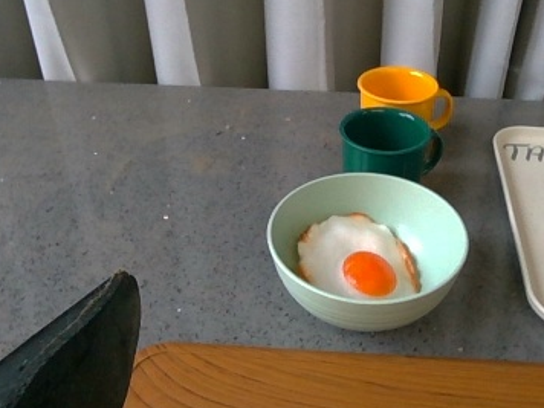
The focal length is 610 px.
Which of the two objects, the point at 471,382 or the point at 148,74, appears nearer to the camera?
the point at 471,382

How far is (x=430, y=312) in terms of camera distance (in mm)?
406

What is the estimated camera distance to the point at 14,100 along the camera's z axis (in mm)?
690

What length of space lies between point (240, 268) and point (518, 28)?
412 millimetres

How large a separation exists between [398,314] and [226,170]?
0.254 meters

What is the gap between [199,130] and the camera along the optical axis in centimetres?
61.9

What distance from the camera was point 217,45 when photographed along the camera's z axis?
2.261ft

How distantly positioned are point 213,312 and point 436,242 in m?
0.158

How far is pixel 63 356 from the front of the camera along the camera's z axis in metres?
0.081

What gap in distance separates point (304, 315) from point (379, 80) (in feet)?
0.883

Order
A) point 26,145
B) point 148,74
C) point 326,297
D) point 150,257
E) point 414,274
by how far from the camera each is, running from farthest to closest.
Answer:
1. point 148,74
2. point 26,145
3. point 150,257
4. point 414,274
5. point 326,297

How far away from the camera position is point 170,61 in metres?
0.690

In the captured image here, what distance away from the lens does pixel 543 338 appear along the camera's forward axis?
382mm

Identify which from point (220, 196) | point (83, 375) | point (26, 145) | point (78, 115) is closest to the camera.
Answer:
point (83, 375)

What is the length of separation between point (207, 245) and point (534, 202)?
0.890ft

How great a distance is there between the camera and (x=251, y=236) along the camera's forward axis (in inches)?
18.79

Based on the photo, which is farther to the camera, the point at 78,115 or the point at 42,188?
the point at 78,115

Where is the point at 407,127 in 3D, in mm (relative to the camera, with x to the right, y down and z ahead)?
(112, -63, 496)

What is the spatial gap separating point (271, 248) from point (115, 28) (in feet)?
1.452

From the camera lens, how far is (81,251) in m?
0.473

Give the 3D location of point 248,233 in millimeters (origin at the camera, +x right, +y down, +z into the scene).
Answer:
(-18, 22, 481)

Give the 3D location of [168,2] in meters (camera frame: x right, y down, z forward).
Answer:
(-0.107, -0.211, 0.636)

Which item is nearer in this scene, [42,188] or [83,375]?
[83,375]
